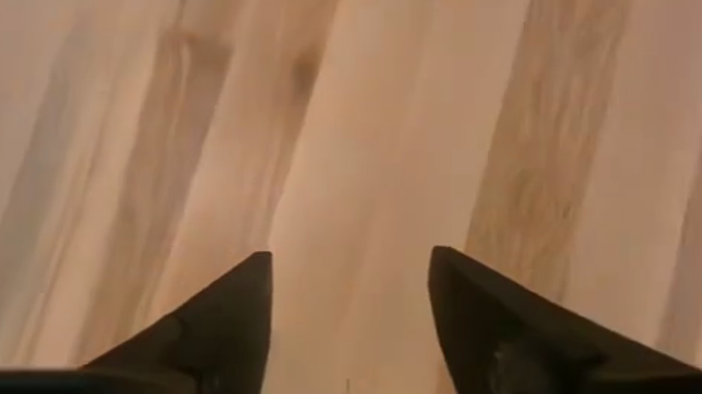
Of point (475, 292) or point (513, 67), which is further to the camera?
point (513, 67)

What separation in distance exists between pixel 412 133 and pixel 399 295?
0.075 meters

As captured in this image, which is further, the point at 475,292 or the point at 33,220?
the point at 33,220

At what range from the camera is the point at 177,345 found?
0.062m

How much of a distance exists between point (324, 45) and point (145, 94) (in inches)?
3.63

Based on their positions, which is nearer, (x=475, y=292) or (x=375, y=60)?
(x=475, y=292)

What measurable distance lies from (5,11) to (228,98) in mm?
129

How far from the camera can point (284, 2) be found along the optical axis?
234mm

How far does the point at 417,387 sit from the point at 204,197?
131mm

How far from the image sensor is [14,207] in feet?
0.734

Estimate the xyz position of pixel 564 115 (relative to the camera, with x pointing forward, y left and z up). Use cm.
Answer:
(23.1, -9.9, 3.8)

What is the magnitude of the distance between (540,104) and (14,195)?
0.259 metres

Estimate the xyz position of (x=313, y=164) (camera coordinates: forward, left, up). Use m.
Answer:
(0.228, 0.018, 0.016)

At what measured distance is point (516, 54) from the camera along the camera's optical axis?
0.766ft

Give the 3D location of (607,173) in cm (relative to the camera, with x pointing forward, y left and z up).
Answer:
(22.9, -11.7, 1.1)

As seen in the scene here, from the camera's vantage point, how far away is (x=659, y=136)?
0.231 m

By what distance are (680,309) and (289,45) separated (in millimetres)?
215

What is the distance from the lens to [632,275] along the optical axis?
8.89 inches

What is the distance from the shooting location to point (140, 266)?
223 mm

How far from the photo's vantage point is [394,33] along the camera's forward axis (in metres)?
0.234

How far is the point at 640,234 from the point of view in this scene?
0.746 feet
